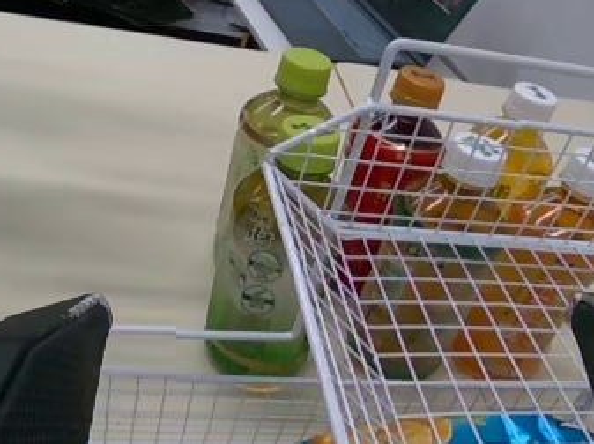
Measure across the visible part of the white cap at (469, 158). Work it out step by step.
Physical size: about 2.9 cm
Opposite edges: (444, 149), (500, 170)
Size in pixels = sqrt((500 - 444)^2 + (170 - 149)^2) = 60 px
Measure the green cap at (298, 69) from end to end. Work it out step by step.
Physical size: about 2.3 cm
Opposite edges: (278, 65), (328, 77)
Size in pixels = sqrt((328 - 278)^2 + (77 - 65)^2) = 51 px
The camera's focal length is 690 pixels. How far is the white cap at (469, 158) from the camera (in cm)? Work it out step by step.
Depth = focal length * physical size / size in pixels = 690 * 2.9 / 60 = 33.4 cm
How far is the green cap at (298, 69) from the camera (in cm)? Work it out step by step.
Depth = focal length * physical size / size in pixels = 690 * 2.3 / 51 = 31.1 cm
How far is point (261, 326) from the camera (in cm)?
35.2
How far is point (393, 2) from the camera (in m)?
1.267
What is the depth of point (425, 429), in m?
0.250
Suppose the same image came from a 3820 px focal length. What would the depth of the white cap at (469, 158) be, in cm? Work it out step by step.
Depth = focal length * physical size / size in pixels = 3820 * 2.9 / 60 = 184.6 cm
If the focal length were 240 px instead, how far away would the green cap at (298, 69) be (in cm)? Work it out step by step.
Depth = focal length * physical size / size in pixels = 240 * 2.3 / 51 = 10.8 cm
